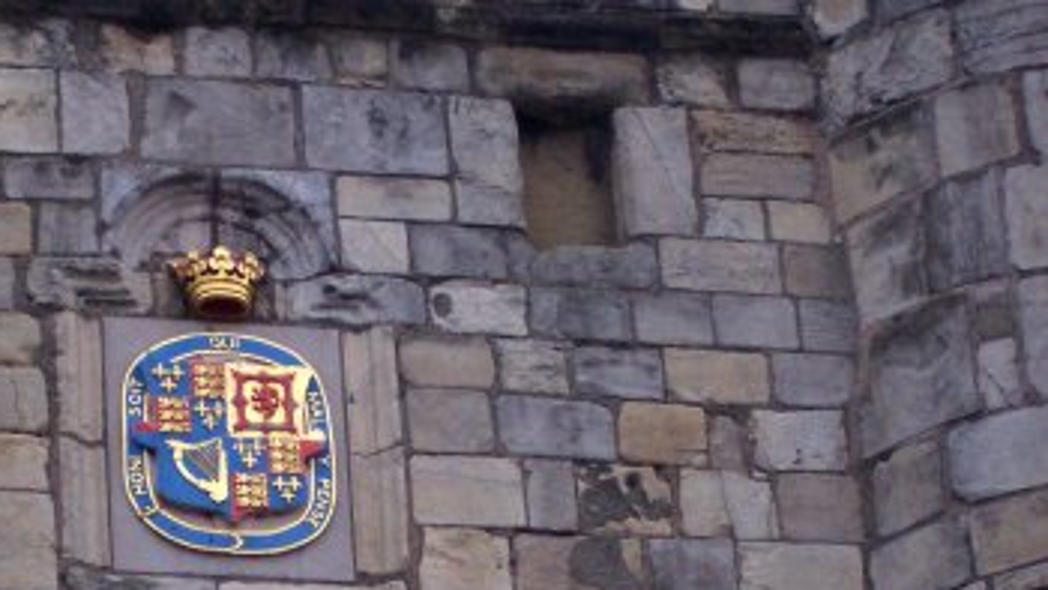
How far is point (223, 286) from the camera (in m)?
16.84
